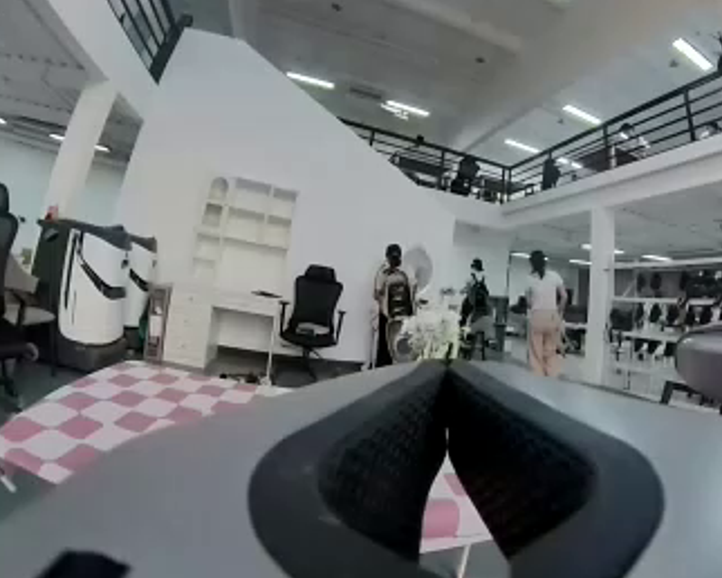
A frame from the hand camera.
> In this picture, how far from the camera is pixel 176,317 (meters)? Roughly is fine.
Roughly 2.94 m from the viewpoint.
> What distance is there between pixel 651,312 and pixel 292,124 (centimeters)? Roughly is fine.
approx 441 cm
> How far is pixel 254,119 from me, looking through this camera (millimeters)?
Maybe 3134 mm.
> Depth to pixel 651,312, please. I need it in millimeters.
It's roughly 3021 mm from the lens.
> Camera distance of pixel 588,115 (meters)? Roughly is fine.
About 3.91 m from the camera.
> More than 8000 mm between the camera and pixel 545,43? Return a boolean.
False
